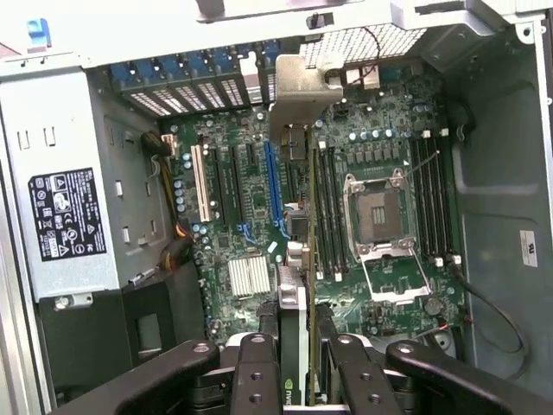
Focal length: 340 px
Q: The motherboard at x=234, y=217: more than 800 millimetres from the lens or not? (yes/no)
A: no
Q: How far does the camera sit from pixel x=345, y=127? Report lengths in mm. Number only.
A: 388
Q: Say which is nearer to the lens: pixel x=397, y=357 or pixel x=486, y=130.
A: pixel x=397, y=357
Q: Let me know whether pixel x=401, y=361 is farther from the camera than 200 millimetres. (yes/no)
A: no
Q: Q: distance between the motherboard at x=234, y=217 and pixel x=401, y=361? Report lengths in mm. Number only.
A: 310
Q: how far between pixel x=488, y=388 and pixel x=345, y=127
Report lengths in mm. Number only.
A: 337
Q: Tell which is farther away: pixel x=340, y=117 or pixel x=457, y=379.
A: pixel x=340, y=117
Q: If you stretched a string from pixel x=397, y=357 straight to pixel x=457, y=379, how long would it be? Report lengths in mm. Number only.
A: 16
